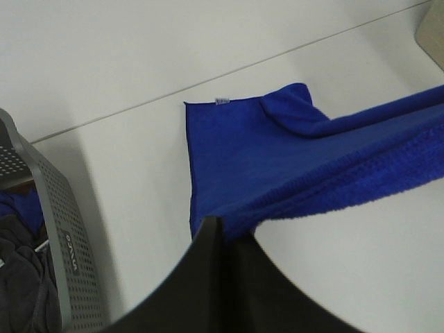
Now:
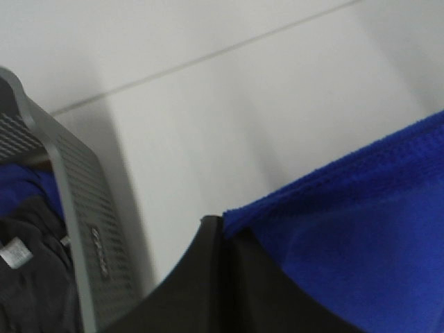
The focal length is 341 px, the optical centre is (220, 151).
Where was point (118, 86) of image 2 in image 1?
[87, 120]
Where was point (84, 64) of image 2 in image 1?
[57, 100]
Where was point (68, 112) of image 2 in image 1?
[40, 142]
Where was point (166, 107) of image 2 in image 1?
[129, 138]
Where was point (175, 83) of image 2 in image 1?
[138, 118]
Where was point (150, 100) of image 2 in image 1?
[115, 132]
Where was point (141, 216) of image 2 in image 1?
[105, 230]
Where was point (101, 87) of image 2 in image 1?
[72, 120]
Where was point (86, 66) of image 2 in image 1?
[58, 102]
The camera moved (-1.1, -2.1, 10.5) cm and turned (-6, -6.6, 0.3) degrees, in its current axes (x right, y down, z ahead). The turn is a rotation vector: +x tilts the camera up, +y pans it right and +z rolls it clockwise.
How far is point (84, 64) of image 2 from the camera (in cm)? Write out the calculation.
In image 1: (57, 100)
Lens distortion: small
Without the rotation = (57, 100) rotated by (6, 6.6, -0.3) degrees = (100, 67)
Disparity in x = 100 − 84 = 16 px
Pixels from centre = 100 − 220 = -120 px
Depth = (focal length × move right − pixels from centre × move ahead) / disparity = (341 × (-1.1) − (-120) × 10.5) / 16 = (-375.1 − (-1260)) / 16 = 884.9 / 16 = 55.3 cm
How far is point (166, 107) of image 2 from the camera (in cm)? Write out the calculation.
In image 1: (129, 138)
Lens distortion: small
Without the rotation = (129, 138) rotated by (6, 6.6, -0.3) degrees = (169, 103)
Disparity in y = 103 − 107 = -4 px, too small to triangulate
Depth ≈ 52.4 cm
